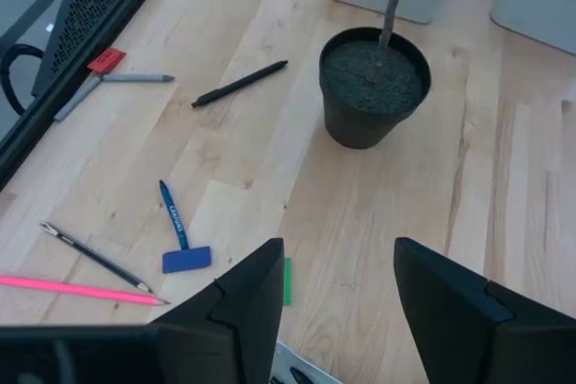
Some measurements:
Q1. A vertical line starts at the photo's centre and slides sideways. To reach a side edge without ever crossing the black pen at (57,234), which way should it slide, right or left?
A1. right

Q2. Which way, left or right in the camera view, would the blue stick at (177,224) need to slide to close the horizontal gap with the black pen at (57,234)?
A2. left

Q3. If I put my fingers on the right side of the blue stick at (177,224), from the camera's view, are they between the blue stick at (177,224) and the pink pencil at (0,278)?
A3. no

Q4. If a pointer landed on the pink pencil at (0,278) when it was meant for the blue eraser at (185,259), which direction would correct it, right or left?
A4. right

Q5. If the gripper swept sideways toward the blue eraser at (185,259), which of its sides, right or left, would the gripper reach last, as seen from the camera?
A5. left

